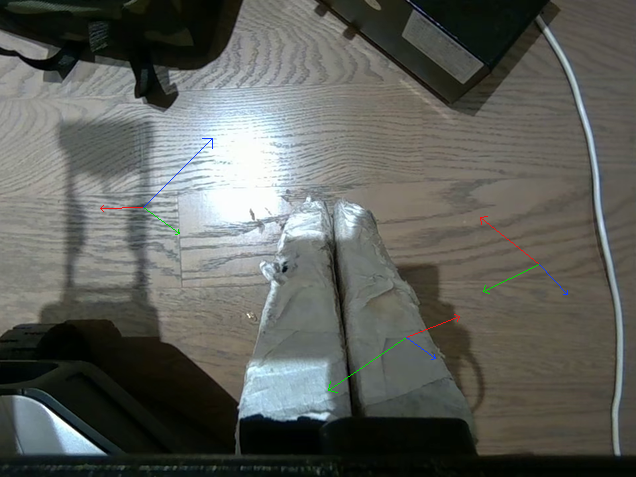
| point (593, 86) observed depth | 56.8 centimetres. |
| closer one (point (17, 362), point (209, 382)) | Point (17, 362). |
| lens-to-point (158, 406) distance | 57.1 centimetres. |
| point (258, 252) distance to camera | 57.2 centimetres. |
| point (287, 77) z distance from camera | 56.5 centimetres. |
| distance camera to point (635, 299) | 58.1 centimetres. |
